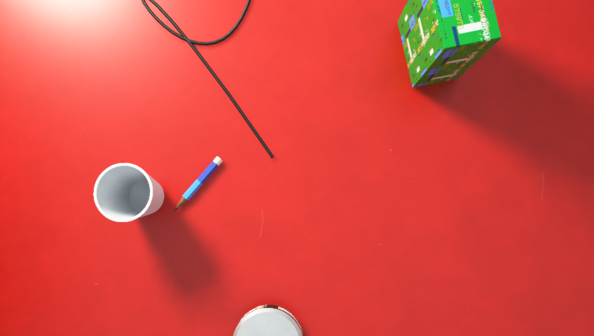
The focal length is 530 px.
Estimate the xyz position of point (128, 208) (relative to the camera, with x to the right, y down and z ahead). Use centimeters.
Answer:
(-20.8, 5.1, 65.8)

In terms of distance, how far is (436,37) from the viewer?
55.9cm

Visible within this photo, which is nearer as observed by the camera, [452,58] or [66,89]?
[452,58]

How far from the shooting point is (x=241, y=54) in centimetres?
70.1

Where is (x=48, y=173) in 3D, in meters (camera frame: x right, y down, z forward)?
(-0.320, 0.007, 0.686)

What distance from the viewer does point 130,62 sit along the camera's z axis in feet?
2.299

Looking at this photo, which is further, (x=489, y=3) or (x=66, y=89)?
(x=66, y=89)

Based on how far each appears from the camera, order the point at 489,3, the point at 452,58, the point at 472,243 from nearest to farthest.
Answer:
the point at 489,3 → the point at 452,58 → the point at 472,243

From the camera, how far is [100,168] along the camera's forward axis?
686 millimetres

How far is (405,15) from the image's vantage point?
660 millimetres

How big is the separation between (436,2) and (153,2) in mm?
373

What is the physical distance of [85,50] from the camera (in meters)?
0.703

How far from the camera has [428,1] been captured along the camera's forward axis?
56.0 centimetres

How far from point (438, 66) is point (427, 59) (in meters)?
0.015

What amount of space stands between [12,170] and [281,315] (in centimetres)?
39.3

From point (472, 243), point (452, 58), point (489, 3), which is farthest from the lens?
point (472, 243)

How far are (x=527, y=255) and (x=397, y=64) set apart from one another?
294 mm

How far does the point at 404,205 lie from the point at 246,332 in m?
0.250

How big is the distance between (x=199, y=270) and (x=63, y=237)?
7.07 inches

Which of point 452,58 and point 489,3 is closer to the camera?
point 489,3

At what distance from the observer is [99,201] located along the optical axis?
1.956 ft

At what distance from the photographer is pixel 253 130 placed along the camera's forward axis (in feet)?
2.250

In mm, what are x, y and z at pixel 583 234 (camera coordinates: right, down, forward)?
(362, 85, 673)
